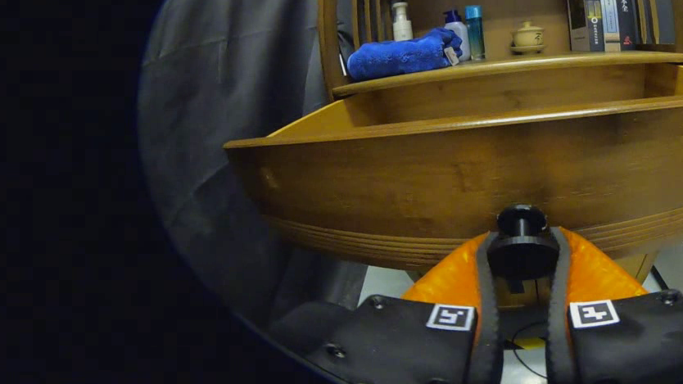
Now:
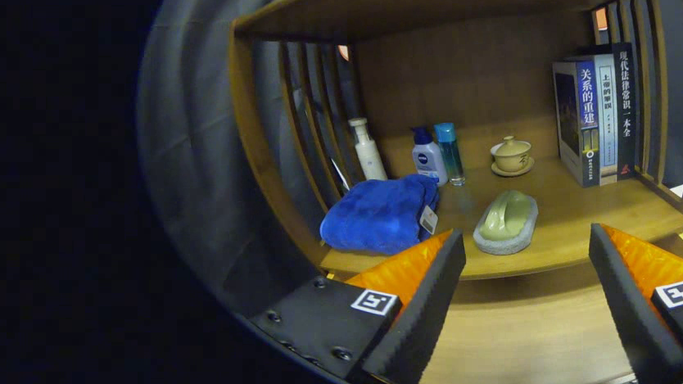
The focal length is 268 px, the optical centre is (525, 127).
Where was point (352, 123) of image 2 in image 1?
[395, 4]
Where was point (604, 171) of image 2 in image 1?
[608, 37]
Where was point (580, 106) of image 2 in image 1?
out of view
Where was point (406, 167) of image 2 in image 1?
hidden
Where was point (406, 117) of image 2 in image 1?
[440, 13]
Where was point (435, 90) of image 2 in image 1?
out of view
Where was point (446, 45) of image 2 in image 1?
out of view
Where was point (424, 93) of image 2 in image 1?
out of view
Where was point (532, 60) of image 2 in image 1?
out of view
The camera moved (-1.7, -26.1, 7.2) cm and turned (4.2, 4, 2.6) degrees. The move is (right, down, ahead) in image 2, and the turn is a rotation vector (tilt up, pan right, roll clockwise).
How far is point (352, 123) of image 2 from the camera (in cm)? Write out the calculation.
In image 1: (395, 4)
Lens distortion: too large to triangulate
Estimated depth ~ 43.8 cm
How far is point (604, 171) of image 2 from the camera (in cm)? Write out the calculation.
In image 1: (608, 37)
Lens distortion: too large to triangulate
Estimated depth ~ 45.0 cm
